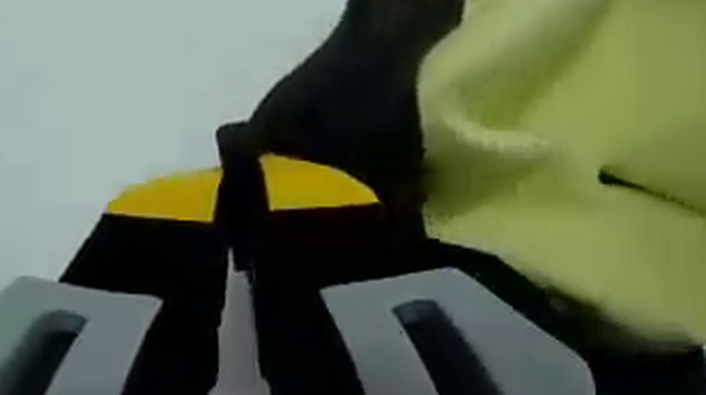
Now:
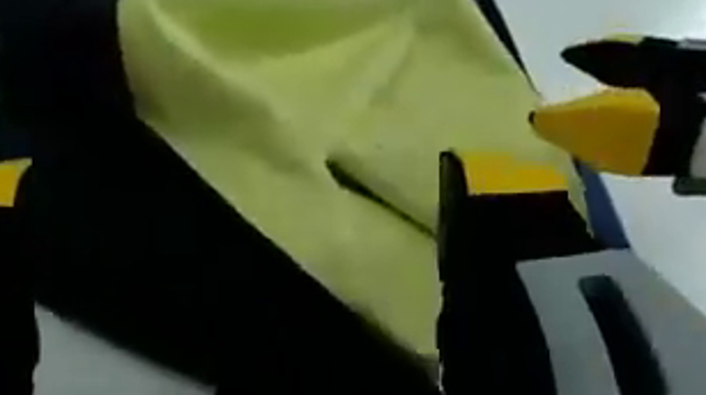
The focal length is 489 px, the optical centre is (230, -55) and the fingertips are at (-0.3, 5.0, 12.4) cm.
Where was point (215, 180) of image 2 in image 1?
[515, 259]
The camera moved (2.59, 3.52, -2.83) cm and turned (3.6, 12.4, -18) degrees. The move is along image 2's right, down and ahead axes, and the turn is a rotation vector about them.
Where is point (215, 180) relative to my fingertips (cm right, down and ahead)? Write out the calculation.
In image 1: (515, 259)
Lens distortion: too large to triangulate
Depth ≈ 16.2 cm
Right of the camera ≈ -0.6 cm
Down from the camera ≈ 8.5 cm
From the fingertips = (right, down, depth) - fingertips = (-0.6, 8.5, 16.2) - (-0.3, 5.0, 12.4) = (-0.3, 3.5, 3.8) cm
Between the fingers? no
